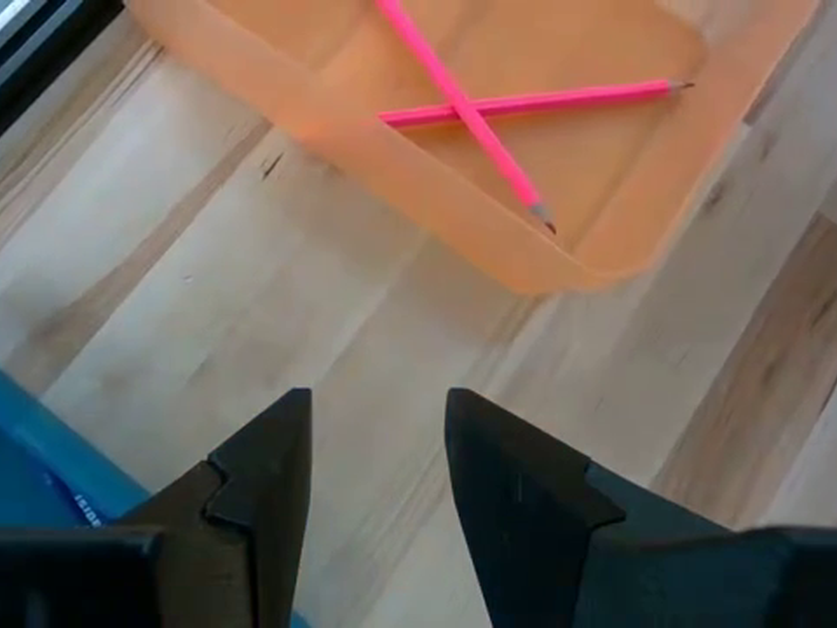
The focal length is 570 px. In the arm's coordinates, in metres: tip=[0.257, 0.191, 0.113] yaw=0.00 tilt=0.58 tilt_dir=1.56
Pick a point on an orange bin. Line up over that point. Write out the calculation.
Orange bin: at (691, 44)
Spot straight below the gripper: (360, 438)
Error right in the picture: about 0.167 m
Error up in the picture: about 0.190 m
Picture right, in the arm's axes = (cos(yaw), sin(yaw)) = (cos(0.00), sin(0.00)) = (1.000, 0.000)
Picture up, in the arm's axes = (-sin(yaw), cos(yaw)) = (0.000, 1.000)
Move = error right * picture right + error up * picture up = 0.167 * (1.000, 0.000) + 0.190 * (0.000, 1.000) = (0.167, 0.190) m
New position = tip + move = (0.257, 0.191) + (0.167, 0.190) = (0.424, 0.381) m
Length of the move = sqrt(0.167^2 + 0.190^2) = 0.253 m
Already lined up (within 0.02 m)? 0.253 >= 0.02, so no
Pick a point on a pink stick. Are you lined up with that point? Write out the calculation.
Pink stick: at (415, 42)
Spot straight below the gripper: (360, 438)
Error right in the picture: about 0.027 m
Error up in the picture: about 0.180 m
Picture right, in the arm's axes = (cos(yaw), sin(yaw)) = (cos(0.00), sin(0.00)) = (1.000, 0.000)
Picture up, in the arm's axes = (-sin(yaw), cos(yaw)) = (0.000, 1.000)
Move = error right * picture right + error up * picture up = 0.027 * (1.000, 0.000) + 0.180 * (0.000, 1.000) = (0.027, 0.180) m
New position = tip + move = (0.257, 0.191) + (0.027, 0.180) = (0.284, 0.371) m
Length of the move = sqrt(0.027^2 + 0.180^2) = 0.182 m
Lined up (within 0.02 m)? 0.182 >= 0.02, so no
